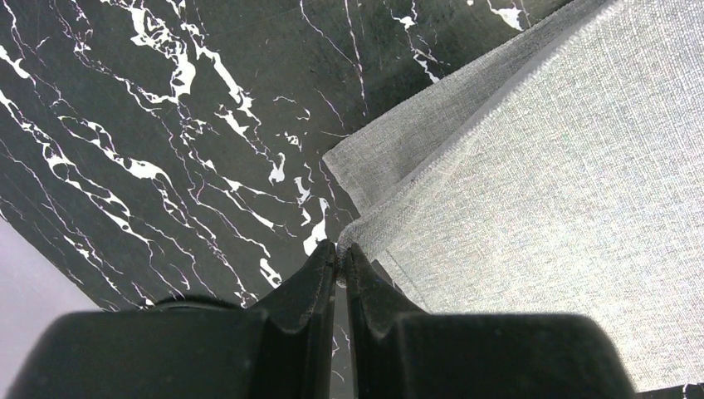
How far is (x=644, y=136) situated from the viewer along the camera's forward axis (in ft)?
0.54

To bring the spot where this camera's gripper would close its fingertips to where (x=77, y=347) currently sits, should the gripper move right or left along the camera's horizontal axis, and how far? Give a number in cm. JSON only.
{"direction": "left", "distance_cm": 2.1}

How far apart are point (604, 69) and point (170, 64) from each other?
22.3cm

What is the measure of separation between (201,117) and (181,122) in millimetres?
16

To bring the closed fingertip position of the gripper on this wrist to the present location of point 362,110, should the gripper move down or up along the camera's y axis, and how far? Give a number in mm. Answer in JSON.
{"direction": "up", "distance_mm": 67}

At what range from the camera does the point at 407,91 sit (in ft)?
0.60

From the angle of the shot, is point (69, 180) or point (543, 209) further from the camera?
point (69, 180)

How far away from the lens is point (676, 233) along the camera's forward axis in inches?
7.10

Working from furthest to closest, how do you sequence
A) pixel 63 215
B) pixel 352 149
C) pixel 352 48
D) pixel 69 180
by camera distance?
pixel 63 215 > pixel 69 180 > pixel 352 149 > pixel 352 48

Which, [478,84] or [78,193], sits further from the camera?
[78,193]

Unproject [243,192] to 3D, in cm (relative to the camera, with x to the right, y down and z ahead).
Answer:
(-6.8, -0.7, 23.9)

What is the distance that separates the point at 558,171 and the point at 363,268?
0.13 m

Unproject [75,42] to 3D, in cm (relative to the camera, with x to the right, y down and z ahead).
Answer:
(-16.4, -9.7, 21.5)

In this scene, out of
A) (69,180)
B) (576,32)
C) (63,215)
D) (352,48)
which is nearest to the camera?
(576,32)

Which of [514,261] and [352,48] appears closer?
[352,48]

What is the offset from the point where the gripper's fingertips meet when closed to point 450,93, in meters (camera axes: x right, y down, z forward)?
(0.054, -0.072, 0.027)

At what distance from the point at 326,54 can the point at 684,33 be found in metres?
0.15

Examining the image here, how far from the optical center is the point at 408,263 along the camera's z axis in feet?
0.76

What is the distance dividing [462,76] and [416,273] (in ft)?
0.41

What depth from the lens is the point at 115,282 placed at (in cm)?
32.3

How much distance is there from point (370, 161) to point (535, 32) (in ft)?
0.32

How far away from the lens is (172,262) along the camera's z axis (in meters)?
0.29

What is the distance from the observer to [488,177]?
0.19 meters

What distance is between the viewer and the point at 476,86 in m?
0.17

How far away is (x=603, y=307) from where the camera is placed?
0.21 m

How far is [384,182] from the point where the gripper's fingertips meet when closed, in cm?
6.9

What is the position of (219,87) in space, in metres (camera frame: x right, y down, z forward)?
(-0.073, -0.067, 0.206)
